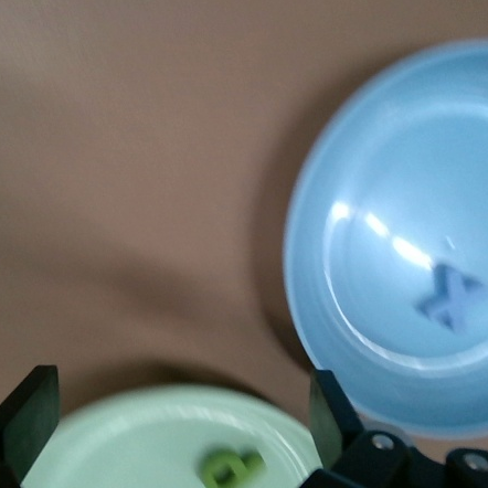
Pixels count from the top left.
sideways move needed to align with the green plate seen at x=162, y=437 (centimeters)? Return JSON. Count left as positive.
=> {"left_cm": 1.6}
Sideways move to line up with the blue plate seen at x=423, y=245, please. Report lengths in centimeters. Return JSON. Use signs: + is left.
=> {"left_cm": -12.3}
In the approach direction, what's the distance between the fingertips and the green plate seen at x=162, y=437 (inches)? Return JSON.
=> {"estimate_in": 2.3}
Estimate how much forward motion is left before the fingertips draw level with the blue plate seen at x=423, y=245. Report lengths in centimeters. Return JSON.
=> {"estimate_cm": 6.7}
